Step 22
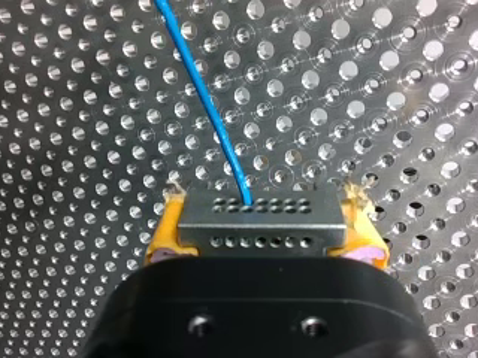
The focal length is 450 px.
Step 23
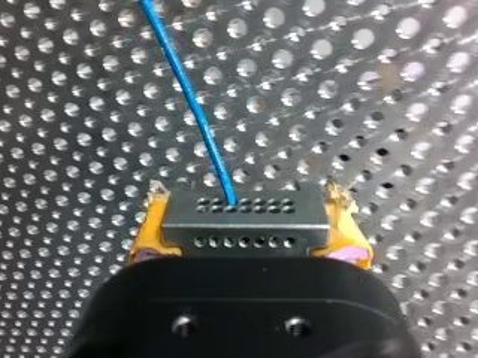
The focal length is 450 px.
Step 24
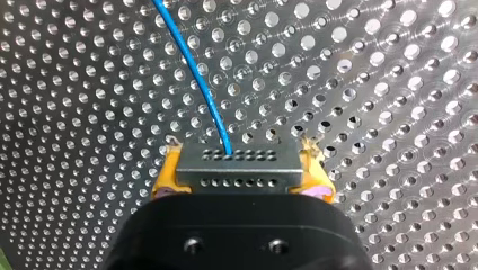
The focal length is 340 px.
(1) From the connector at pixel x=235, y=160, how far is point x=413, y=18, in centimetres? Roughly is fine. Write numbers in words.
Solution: fifteen centimetres
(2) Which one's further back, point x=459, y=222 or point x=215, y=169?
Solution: point x=459, y=222
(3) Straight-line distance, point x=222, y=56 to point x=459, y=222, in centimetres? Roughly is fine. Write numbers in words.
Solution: twenty-one centimetres
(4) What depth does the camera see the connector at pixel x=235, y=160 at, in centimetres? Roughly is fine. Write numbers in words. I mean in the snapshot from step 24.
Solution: twelve centimetres
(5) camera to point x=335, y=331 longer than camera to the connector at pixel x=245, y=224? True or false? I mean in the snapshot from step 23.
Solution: false
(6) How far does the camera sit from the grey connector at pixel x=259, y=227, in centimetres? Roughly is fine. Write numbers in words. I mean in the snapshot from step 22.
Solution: twelve centimetres
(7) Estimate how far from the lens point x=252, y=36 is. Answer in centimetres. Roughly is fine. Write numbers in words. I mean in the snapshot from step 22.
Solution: twenty-four centimetres
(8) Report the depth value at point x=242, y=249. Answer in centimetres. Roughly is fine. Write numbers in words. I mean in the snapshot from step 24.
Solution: seven centimetres
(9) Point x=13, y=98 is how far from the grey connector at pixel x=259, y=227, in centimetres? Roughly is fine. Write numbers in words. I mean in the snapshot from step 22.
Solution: twenty-six centimetres
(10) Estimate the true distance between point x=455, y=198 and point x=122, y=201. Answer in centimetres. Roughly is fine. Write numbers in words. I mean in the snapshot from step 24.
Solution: twenty-nine centimetres
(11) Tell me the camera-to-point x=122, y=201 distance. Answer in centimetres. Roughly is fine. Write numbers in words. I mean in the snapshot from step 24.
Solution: thirty-four centimetres
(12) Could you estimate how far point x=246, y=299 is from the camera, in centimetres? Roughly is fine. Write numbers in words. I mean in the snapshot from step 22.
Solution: eight centimetres
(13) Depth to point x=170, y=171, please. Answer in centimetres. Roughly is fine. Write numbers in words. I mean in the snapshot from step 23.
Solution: twenty-nine centimetres
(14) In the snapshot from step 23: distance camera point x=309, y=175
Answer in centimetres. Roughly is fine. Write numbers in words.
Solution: twenty-five centimetres
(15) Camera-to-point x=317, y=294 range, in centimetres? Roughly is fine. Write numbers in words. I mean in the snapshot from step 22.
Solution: eight centimetres
